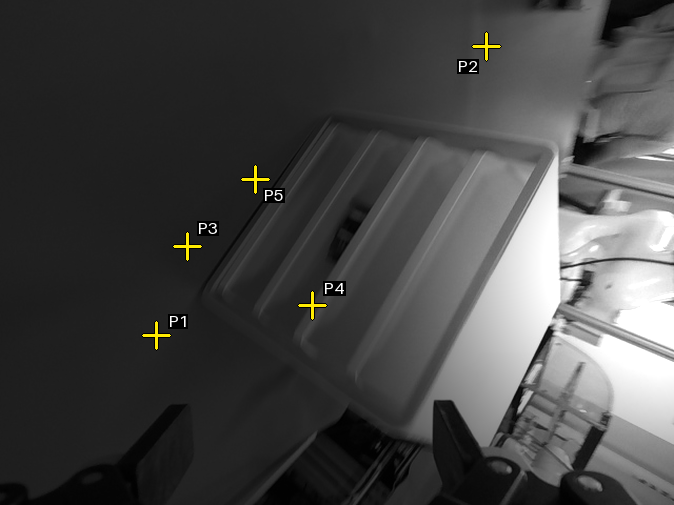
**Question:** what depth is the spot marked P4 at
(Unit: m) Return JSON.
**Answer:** {"answer_m": 0.403}

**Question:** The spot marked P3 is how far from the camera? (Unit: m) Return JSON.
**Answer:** {"answer_m": 0.445}

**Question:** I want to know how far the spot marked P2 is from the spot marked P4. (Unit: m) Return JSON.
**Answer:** {"answer_m": 0.662}

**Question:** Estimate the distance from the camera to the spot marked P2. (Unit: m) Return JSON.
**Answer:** {"answer_m": 0.777}

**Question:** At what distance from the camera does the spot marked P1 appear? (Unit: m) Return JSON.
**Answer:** {"answer_m": 0.454}

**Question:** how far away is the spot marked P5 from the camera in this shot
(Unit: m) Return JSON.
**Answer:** {"answer_m": 0.482}

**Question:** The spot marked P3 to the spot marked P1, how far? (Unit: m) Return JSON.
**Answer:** {"answer_m": 0.106}

